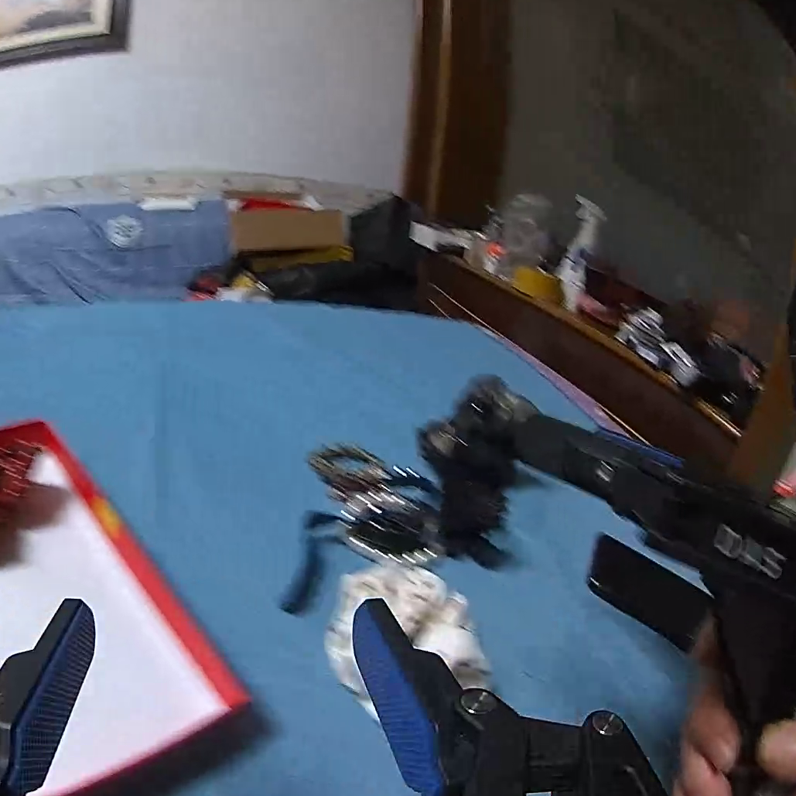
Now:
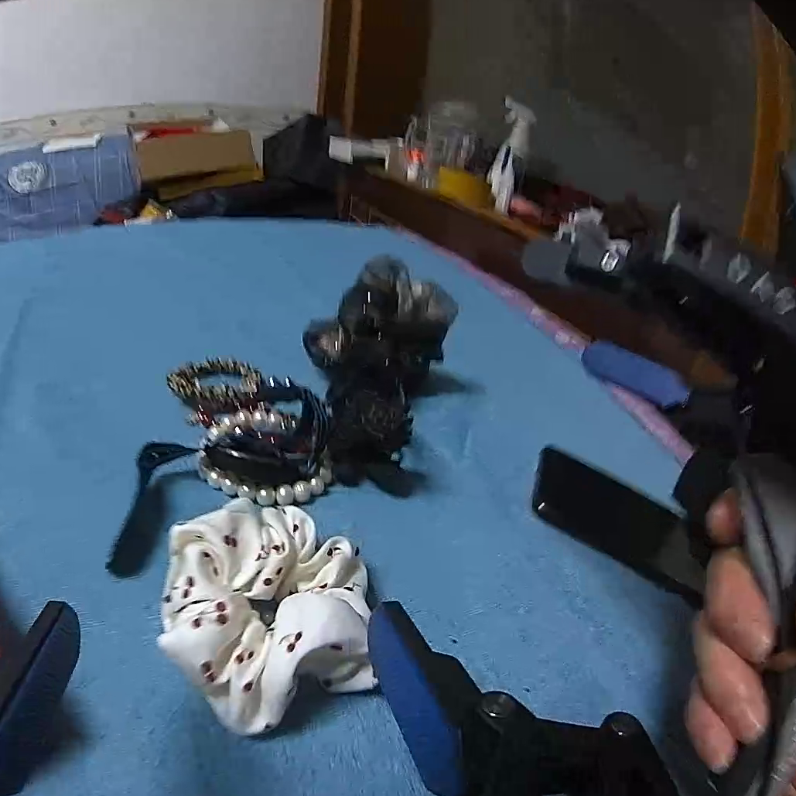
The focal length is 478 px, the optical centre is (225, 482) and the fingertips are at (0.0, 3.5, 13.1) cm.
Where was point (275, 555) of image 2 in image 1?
[421, 603]
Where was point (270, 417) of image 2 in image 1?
[393, 498]
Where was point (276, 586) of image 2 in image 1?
[418, 625]
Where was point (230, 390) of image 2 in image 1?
[361, 473]
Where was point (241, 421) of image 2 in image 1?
[374, 500]
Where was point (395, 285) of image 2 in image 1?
[497, 399]
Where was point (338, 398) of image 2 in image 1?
[449, 488]
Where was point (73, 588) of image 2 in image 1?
[254, 622]
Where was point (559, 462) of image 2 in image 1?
[608, 545]
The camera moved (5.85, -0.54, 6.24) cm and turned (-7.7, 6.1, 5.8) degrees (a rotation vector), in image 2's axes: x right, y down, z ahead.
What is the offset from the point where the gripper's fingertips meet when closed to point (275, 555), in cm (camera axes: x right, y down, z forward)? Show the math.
In image 1: (421, 603)
Lens distortion: too large to triangulate
Depth ≈ 16.8 cm
Right of the camera = (x − centre x) × depth ÷ focal length = (275 − 225) × 16.8 ÷ 478 = 1.8 cm
Down from the camera = (y − centre y) × depth ÷ focal length = (555 − 482) × 16.8 ÷ 478 = 2.6 cm
From the fingertips = (right, down, depth) − fingertips = (1.8, 2.6, 16.8) − (0.0, 3.5, 13.1) = (1.8, -0.9, 3.7) cm
If I closed now, would that point be between the fingertips? no
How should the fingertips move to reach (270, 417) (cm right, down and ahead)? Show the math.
In image 1: (393, 498)
Lens distortion: too large to triangulate
Depth ≈ 26.4 cm
Right of the camera = (x − centre x) × depth ÷ focal length = (270 − 225) × 26.4 ÷ 478 = 2.5 cm
Down from the camera = (y − centre y) × depth ÷ focal length = (417 − 482) × 26.4 ÷ 478 = -3.6 cm
From the fingertips = (right, down, depth) − fingertips = (2.5, -3.6, 26.4) − (0.0, 3.5, 13.1) = (2.5, -7.1, 13.3) cm
If I closed now, would that point be between the fingertips? no
